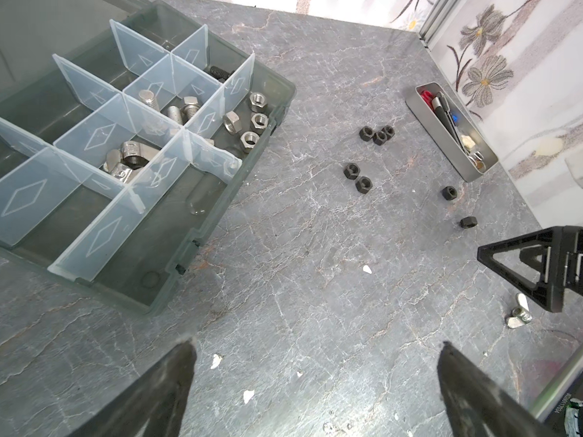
Question: How far away does pixel (484, 303) sit from the point where this was shot? Answer in millimetres. Answer in a sentence.
Answer: The depth is 333 mm.

Question: How far away does pixel (113, 413) sit from the point where this was shot? Answer in millimetres. Answer in a sentence.
Answer: The depth is 66 mm.

Question: How far away does pixel (470, 242) sit from the point where this was shot? Answer in millimetres. Answer in a sentence.
Answer: The depth is 371 mm.

